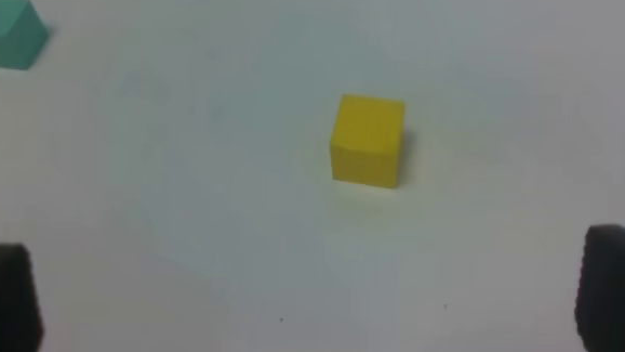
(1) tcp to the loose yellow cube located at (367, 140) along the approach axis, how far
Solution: 0.245 meters along the approach axis.
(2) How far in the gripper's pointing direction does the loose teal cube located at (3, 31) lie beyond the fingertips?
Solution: 0.361 meters in the pointing direction.
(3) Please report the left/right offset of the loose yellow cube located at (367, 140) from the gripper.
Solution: 0.055 meters right, approximately.
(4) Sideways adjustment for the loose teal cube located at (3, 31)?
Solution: Probably 0.189 meters left.
